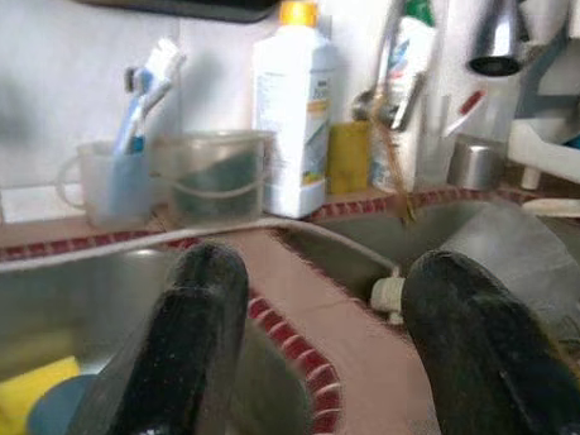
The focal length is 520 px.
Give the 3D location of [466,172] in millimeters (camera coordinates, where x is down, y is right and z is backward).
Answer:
(-65, 258, -744)

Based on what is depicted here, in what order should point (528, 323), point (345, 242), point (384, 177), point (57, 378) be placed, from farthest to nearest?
point (384, 177) → point (345, 242) → point (57, 378) → point (528, 323)

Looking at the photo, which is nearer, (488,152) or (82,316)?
(82,316)

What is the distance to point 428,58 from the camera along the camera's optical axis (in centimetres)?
64.3

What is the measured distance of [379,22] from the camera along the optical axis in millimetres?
659

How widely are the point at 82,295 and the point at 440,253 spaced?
45.3cm

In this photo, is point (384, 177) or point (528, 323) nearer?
point (528, 323)

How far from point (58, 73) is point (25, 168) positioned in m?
0.100

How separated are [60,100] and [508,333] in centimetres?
52.5

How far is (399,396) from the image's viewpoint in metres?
0.303

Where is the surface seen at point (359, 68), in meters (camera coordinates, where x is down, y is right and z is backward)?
(-0.193, 0.090, -0.669)

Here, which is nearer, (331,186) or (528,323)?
(528,323)

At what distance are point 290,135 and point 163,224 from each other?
0.532 feet

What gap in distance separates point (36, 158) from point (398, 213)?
1.427 ft

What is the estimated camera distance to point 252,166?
0.517m

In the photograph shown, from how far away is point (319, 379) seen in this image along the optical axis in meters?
0.321

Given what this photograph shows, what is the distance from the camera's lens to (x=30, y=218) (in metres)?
0.527

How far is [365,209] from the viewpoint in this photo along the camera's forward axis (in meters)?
0.649

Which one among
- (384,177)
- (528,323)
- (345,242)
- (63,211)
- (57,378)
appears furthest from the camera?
(384,177)

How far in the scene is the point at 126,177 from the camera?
0.503 metres

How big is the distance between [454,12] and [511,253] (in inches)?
13.44

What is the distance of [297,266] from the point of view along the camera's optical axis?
0.466 meters

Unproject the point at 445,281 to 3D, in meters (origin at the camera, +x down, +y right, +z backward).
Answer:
(0.012, 0.028, -0.092)
